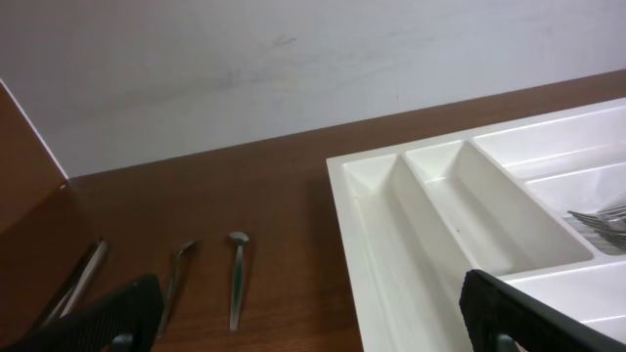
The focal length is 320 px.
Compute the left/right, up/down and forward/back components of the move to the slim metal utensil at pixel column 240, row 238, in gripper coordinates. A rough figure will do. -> Left: 4 inches, then down: 7 inches, then forward: 10 inches
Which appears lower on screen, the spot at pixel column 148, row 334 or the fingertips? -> The spot at pixel column 148, row 334
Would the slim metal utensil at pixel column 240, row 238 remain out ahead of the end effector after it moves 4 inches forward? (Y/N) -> Y
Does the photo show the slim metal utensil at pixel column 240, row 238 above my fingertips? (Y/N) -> Y
